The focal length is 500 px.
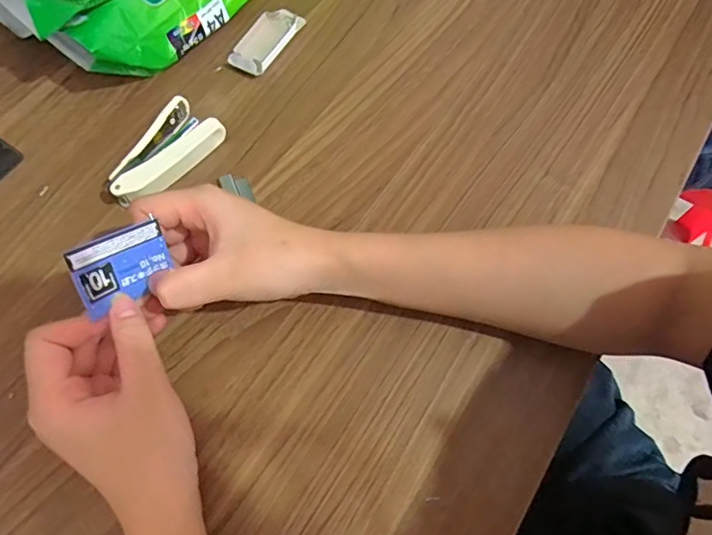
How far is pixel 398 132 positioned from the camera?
393 millimetres

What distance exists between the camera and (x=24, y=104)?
0.397m

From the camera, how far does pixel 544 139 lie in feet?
1.302

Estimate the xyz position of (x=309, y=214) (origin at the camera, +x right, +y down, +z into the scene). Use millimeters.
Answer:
(-34, -39, 365)

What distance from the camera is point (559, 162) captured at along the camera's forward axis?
386 mm

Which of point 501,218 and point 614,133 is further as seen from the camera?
point 614,133

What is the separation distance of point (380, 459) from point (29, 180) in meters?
0.322

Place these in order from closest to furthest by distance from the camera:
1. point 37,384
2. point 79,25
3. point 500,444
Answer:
point 37,384 < point 500,444 < point 79,25

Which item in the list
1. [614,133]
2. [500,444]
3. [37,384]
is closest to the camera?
[37,384]

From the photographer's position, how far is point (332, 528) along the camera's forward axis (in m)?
0.286

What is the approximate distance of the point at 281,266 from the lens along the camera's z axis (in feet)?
0.920

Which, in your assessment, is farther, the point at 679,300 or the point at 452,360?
the point at 452,360

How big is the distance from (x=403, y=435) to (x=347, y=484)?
0.143ft

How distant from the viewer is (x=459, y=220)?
1.190 ft

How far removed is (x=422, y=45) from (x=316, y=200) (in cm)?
17.8

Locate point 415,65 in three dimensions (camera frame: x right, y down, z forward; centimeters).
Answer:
(5.1, -17.1, 42.2)

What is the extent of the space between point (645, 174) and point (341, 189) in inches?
9.16

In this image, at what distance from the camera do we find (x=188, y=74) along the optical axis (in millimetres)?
407

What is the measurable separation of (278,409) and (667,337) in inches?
9.15

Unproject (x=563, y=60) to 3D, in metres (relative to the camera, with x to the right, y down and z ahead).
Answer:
(0.178, -0.177, 0.427)

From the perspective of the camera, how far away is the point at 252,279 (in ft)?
0.903

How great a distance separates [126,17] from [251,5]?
0.377 feet
